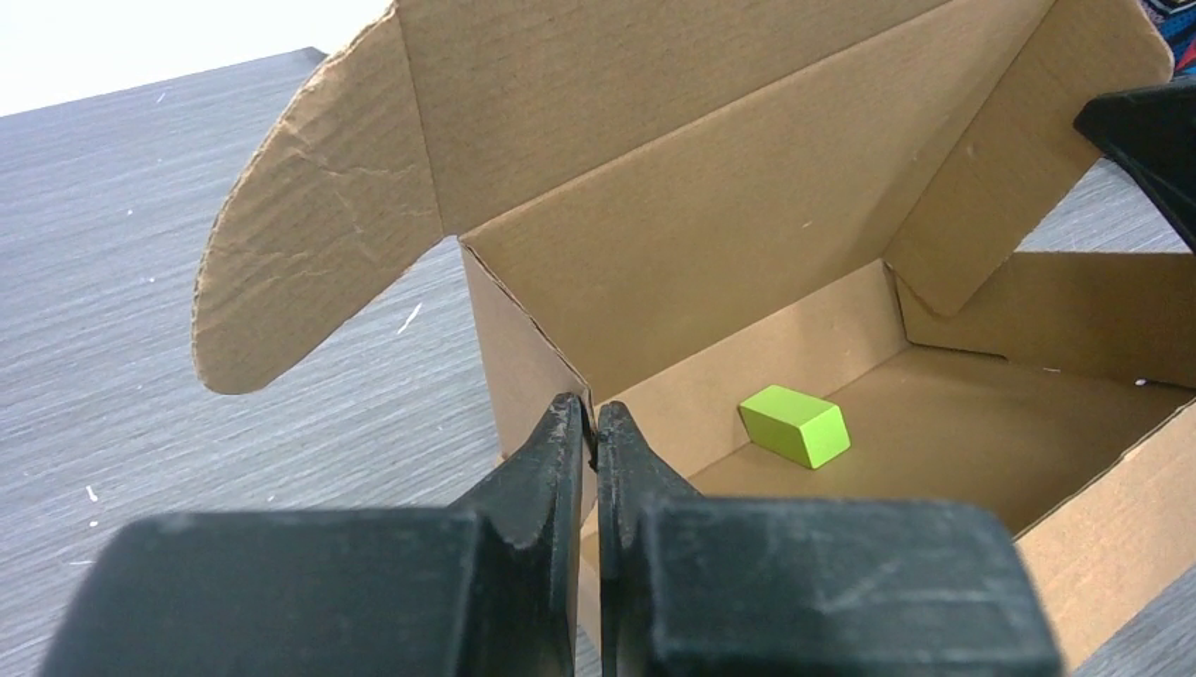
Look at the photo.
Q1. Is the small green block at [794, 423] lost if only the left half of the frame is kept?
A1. yes

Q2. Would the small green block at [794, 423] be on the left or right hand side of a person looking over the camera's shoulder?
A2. right

